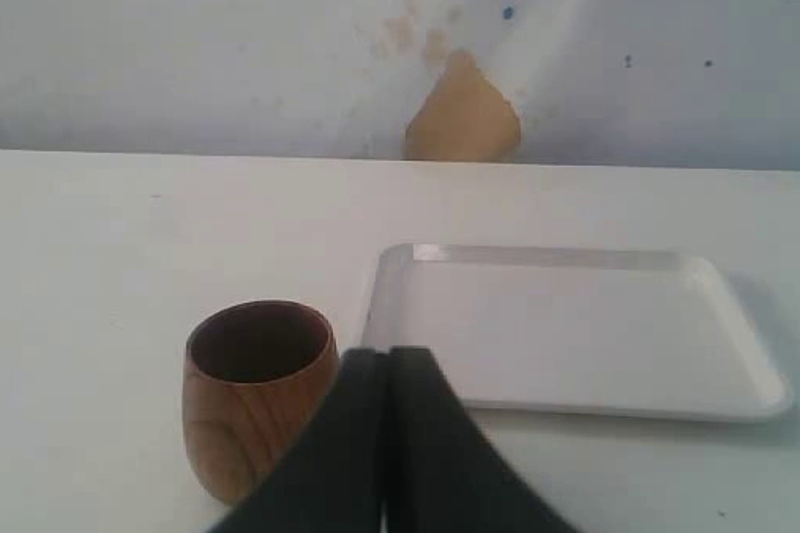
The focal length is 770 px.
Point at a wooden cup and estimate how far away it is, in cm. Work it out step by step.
Location: (257, 393)
Opposite edges: (190, 462), (301, 305)
Size in the image = √((301 - 190)² + (462 - 305)²) = 192 px
Physical size ≈ 8.6 cm
Depth = focal length · physical size / size in the image = 770 · 8.6 / 192 = 34.5 cm
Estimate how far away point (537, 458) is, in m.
0.387
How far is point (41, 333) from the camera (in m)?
0.488
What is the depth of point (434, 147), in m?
0.769
